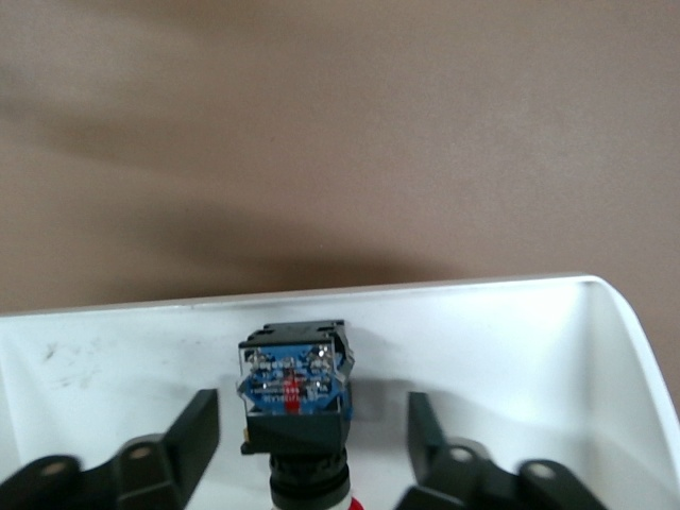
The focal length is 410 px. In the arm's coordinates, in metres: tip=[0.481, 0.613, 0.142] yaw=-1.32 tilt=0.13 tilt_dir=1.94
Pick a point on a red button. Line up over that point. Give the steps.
Red button: pixel (294, 396)
Spot straight below the gripper: (315, 406)
Gap right in the image ≈ -0.002 m
Gap up in the image ≈ 0.015 m
Image right, in the arm's axes = (cos(yaw), sin(yaw)) = (cos(-1.32), sin(-1.32)) = (0.248, -0.969)
Image up, in the arm's axes = (-sin(yaw), cos(yaw)) = (0.969, 0.248)
Move = gap right × image right + gap up × image up = -0.002 × (0.248, -0.969) + 0.015 × (0.969, 0.248) = (0.014, 0.006) m
Target = tip + move = (0.481, 0.613) + (0.014, 0.006) = (0.495, 0.619) m
Distance to move = √(0.014² + 0.006²) = 0.015 m
Lined up already (within 0.02 m)? 0.015 < 0.02, so yes
